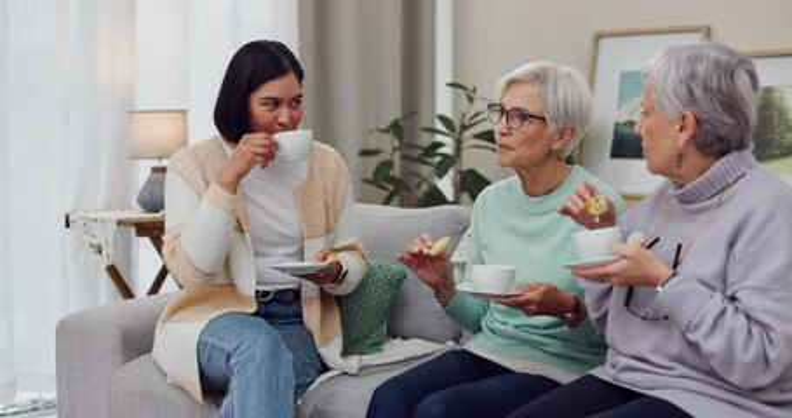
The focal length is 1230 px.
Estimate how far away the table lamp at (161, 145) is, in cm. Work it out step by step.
Edges: (158, 110), (158, 212)
Actual span ≈ 34.5 cm
Span in pixels = 212 - 110 = 102 px
Depth = focal length × actual span / span in pixels = 1230 × 34.5 / 102 = 416.0 cm
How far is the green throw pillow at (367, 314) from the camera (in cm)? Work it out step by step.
Edges: (379, 261), (350, 355)
Actual span ≈ 24.3 cm
Span in pixels = √((379 - 350)² + (355 - 261)²) = 98 px
Depth = focal length × actual span / span in pixels = 1230 × 24.3 / 98 = 305.0 cm
